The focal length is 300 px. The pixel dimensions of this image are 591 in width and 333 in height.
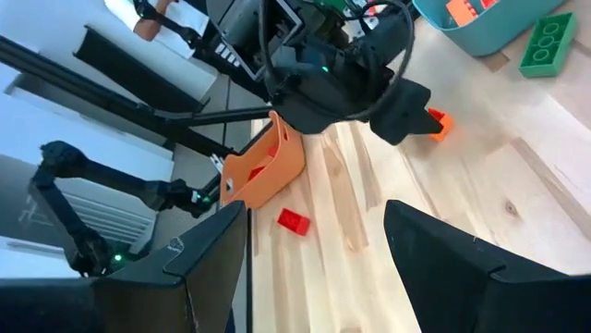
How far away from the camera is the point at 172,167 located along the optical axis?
14.721 ft

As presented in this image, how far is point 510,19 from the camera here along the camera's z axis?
33.9 cm

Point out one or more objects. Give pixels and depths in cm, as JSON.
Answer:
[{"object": "green block", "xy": [547, 43], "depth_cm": 32.4}, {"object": "orange block", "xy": [443, 124], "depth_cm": 38.4}]

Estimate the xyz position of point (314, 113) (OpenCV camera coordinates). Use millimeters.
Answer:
(19, -46, 274)

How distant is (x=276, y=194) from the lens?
64.3 cm

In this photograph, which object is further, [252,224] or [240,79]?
[240,79]

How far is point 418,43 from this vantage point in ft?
1.630

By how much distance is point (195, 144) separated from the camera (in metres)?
0.695

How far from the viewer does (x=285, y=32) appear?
288 millimetres

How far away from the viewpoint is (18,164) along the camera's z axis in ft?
10.604

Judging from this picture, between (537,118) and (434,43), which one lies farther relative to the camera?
(434,43)

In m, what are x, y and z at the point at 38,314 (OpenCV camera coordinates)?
(-0.029, 0.017, 0.034)

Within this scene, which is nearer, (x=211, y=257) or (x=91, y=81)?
(x=211, y=257)

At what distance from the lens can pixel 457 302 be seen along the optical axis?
0.069 meters

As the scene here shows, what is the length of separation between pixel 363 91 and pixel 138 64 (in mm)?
4728

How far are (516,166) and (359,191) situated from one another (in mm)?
208

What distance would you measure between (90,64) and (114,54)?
33.1cm

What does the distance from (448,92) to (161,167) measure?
4.493m
